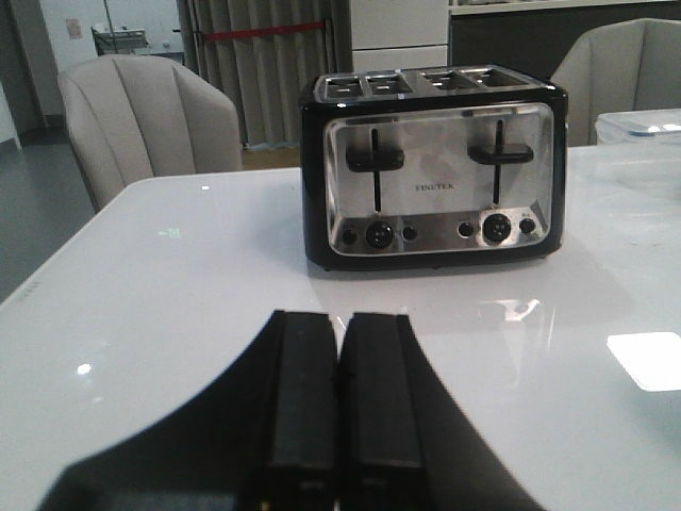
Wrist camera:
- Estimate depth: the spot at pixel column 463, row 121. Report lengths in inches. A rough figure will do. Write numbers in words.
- Nineteen inches.
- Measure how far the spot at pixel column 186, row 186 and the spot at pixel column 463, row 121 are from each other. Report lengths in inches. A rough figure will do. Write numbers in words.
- Twenty-one inches.
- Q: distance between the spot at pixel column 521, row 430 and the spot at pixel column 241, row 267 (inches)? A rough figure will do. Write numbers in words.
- Thirteen inches.
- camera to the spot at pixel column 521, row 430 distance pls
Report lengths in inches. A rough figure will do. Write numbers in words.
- Thirteen inches.
